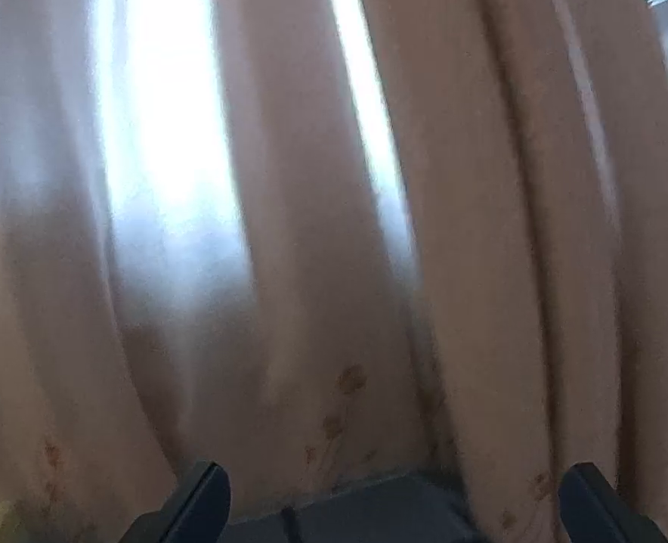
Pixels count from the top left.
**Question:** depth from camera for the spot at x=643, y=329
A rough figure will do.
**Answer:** Looks like 26 cm.

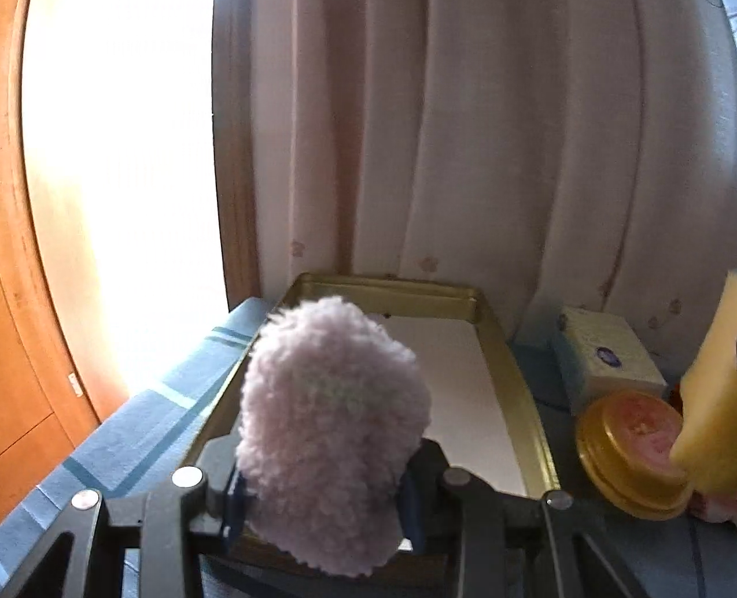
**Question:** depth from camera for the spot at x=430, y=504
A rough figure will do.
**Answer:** Looks like 7 cm.

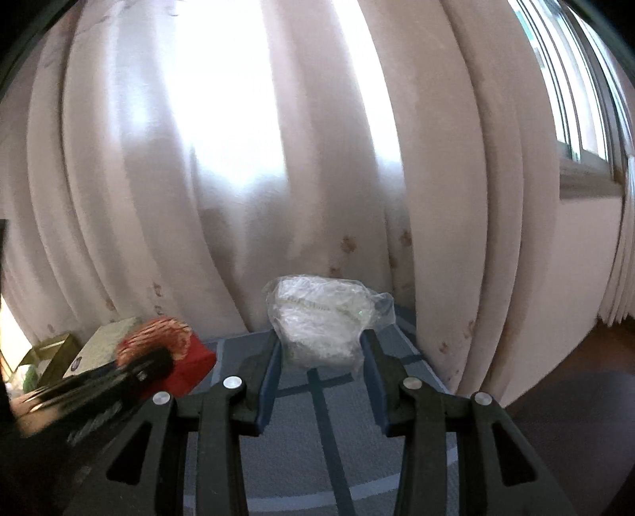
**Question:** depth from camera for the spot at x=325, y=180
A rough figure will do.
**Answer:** Looks like 23 cm.

